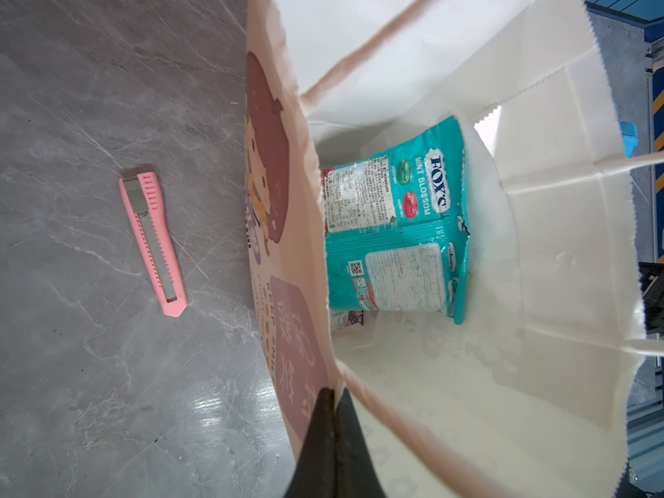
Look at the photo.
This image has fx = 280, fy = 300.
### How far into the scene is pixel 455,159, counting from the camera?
7.1 inches

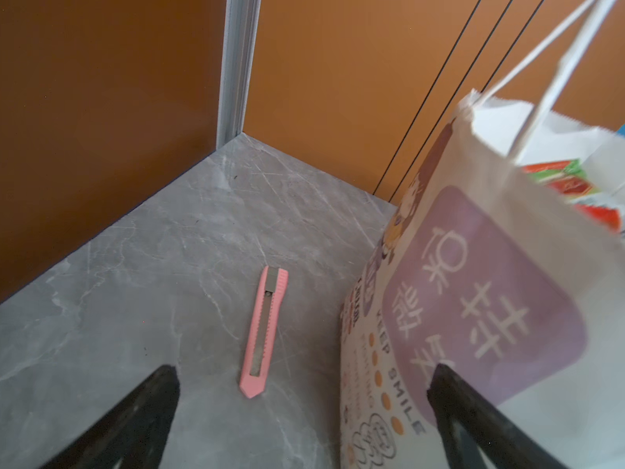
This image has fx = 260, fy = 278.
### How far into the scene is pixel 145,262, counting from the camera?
12.1 inches

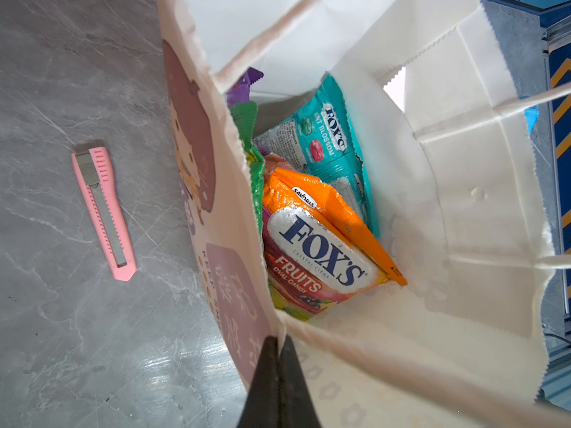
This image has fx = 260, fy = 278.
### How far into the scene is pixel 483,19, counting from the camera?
4.4 inches

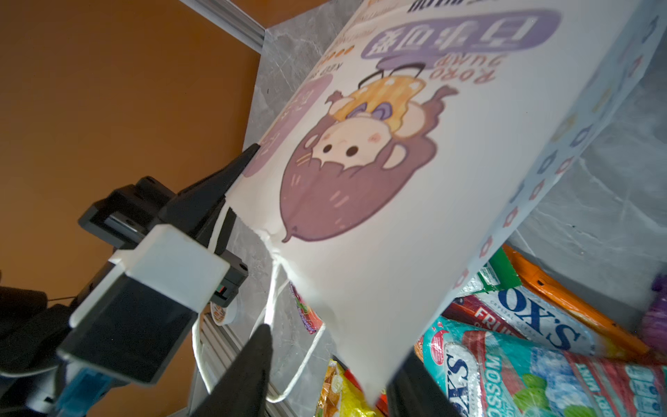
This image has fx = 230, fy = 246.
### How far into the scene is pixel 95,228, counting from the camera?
5.4 inches

